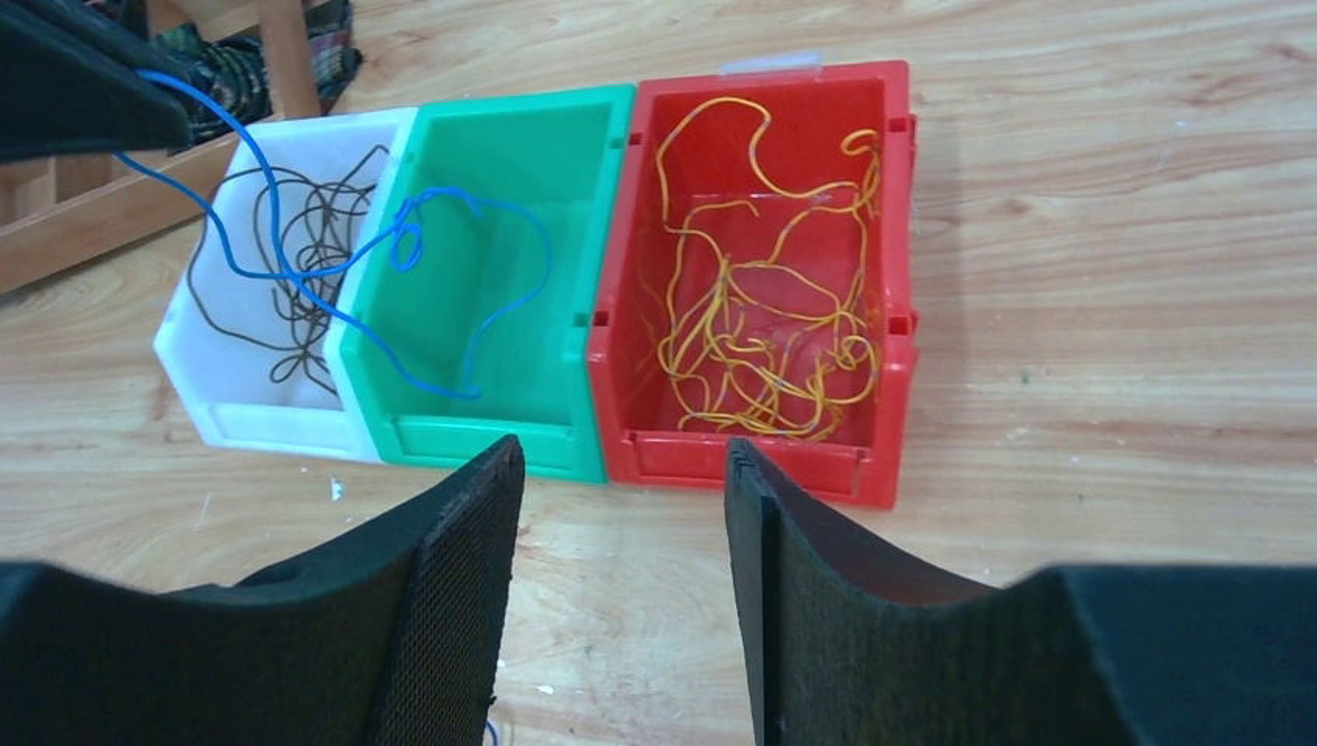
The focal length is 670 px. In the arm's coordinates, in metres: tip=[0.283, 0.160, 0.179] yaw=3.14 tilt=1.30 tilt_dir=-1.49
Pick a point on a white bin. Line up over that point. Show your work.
White bin: at (253, 412)
Spot straight below the gripper: (748, 563)
Gap right in the image ≈ -0.248 m
Gap up in the image ≈ 0.080 m
Image right, in the arm's axes = (cos(yaw), sin(yaw)) = (cos(3.14), sin(3.14)) = (-1.000, 0.002)
Image up, in the arm's axes = (-sin(yaw), cos(yaw)) = (-0.002, -1.000)
Move = gap right × image right + gap up × image up = -0.248 × (-1.000, 0.002) + 0.080 × (-0.002, -1.000) = (0.248, -0.080) m
Target = tip + move = (0.283, 0.160) + (0.248, -0.080) = (0.531, 0.080) m
Length of the move = √(0.248² + (-0.080)²) = 0.261 m
Already lined up (within 0.02 m)? 0.261 ≥ 0.02, so no
